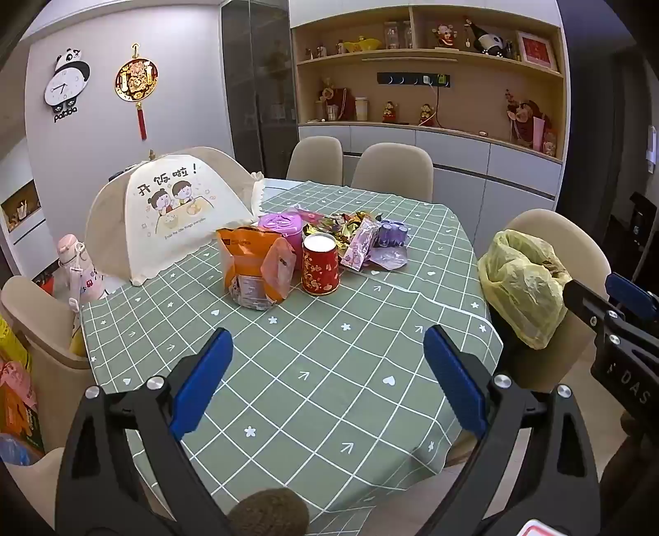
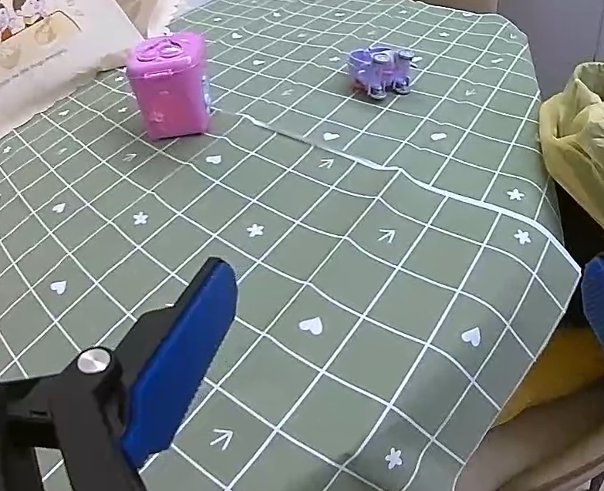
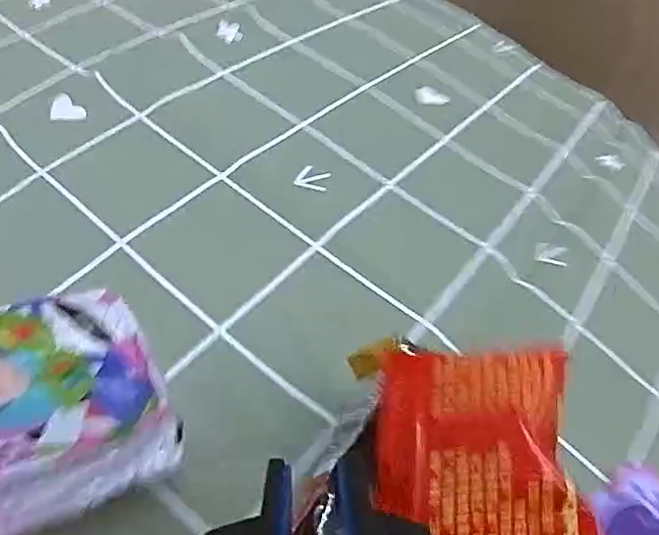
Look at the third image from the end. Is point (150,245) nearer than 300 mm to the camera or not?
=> no
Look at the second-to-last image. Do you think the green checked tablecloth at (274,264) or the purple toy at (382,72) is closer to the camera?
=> the green checked tablecloth
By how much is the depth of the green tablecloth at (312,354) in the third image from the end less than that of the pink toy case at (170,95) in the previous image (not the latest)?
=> 131 mm
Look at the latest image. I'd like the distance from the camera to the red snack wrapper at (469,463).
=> about 121 mm
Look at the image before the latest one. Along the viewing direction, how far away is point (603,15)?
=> about 1003 mm
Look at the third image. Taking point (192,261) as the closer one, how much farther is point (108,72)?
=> about 53 mm
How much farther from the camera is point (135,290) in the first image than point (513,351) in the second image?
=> 124 mm
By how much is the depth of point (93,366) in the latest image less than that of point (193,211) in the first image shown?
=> 422 mm
